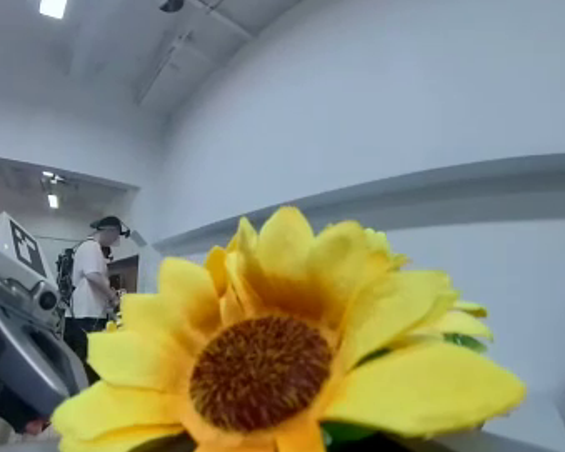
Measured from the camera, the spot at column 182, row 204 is 218 centimetres away.
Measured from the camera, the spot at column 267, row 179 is 137 centimetres away.
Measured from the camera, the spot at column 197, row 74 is 244 centimetres away.
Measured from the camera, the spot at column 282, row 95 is 145 centimetres away.
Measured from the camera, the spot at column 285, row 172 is 127 centimetres away.
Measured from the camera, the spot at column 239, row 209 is 151 centimetres away.
